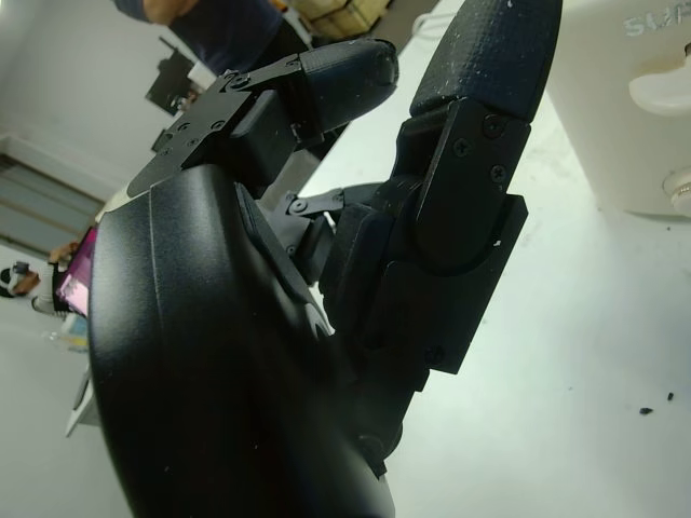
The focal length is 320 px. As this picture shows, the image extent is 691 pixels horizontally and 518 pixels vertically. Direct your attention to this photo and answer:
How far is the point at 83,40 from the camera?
2591mm

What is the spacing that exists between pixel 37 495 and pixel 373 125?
1998 millimetres

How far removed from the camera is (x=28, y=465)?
4.510ft

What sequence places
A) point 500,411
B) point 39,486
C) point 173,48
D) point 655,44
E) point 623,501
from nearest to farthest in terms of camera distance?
point 655,44, point 623,501, point 500,411, point 39,486, point 173,48

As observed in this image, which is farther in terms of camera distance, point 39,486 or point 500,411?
point 39,486

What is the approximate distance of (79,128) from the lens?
9.647 feet

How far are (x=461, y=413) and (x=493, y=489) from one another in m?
0.04

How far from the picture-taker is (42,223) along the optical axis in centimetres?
273.6

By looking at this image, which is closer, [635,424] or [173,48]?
[635,424]

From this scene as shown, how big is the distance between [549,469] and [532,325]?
8.3 centimetres

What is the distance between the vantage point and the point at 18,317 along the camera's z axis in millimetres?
1984

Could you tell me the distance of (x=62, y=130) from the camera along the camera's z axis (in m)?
2.92

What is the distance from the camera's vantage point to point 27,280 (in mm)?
2330

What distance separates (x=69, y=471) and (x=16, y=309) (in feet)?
3.95

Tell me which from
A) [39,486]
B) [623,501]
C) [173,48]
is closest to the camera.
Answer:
[623,501]

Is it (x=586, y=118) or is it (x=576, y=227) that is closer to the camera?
(x=586, y=118)

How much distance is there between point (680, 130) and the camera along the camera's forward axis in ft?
0.41

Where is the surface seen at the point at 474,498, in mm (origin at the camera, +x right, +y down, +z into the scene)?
(83, 149, 191)

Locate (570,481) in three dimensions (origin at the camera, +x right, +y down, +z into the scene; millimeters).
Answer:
(122, 121, 164)

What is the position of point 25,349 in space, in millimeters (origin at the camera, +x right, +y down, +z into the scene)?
(-1820, 575, 1831)

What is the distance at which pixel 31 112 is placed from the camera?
2780mm

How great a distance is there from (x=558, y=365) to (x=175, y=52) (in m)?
3.49

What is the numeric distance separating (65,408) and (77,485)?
422 mm
